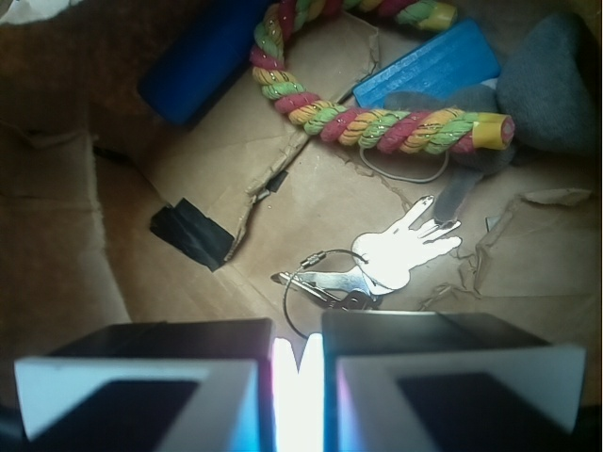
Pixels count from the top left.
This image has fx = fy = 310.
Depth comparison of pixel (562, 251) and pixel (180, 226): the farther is pixel (180, 226).
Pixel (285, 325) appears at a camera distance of 0.173 metres.
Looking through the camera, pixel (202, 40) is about 0.162 metres away.
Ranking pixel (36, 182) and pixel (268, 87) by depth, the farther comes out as pixel (268, 87).
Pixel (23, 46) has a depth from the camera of 0.111 metres.
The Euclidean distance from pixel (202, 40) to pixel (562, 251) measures 0.205 metres.
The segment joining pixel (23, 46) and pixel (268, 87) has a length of 0.108 metres.
